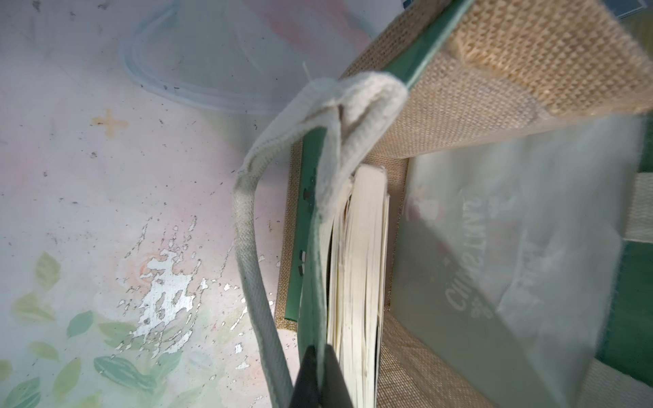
### Which is nearest the camera out of the surface at (x=137, y=68) and the surface at (x=220, y=306)?
The surface at (x=137, y=68) is closest.

### Which is nearest the camera out of the surface at (x=346, y=44) and the surface at (x=584, y=94)?
The surface at (x=584, y=94) is closest.

### Which is nearest the camera out of the surface at (x=454, y=92) and the surface at (x=168, y=137)?
The surface at (x=454, y=92) is closest.

